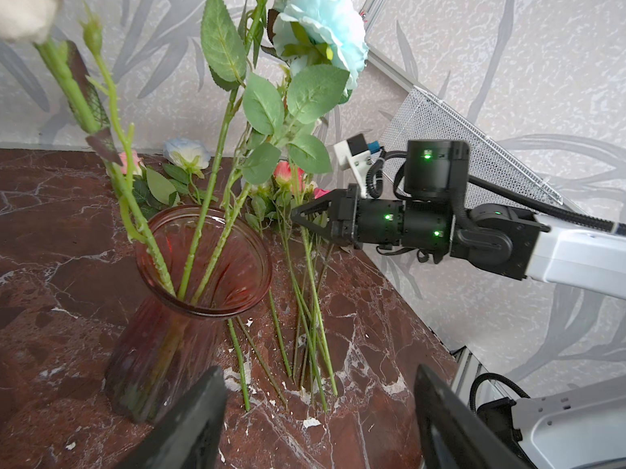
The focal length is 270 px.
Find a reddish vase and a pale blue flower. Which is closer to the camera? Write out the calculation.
Reddish vase: pixel (168, 341), depth ≈ 22.3 cm
Pale blue flower: pixel (319, 5), depth ≈ 18.7 cm
Depths: 18.7 < 22.3
Answer: pale blue flower
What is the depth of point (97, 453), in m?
0.257
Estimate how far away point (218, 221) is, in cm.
23.7
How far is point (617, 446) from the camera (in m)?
0.290
